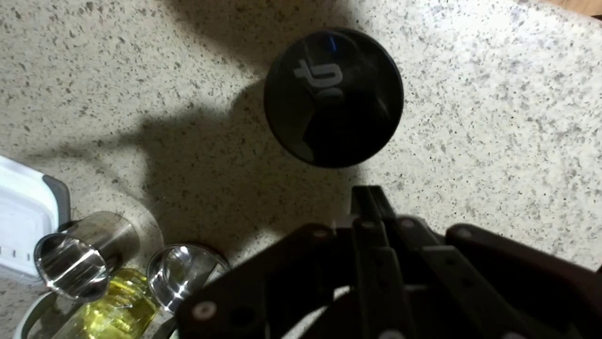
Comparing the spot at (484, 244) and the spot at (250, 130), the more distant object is the spot at (250, 130).
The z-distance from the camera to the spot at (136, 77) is 42 centimetres.
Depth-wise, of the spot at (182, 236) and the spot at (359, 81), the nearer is the spot at (359, 81).
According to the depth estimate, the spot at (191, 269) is 52 centimetres from the camera.
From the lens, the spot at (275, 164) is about 44 centimetres away.
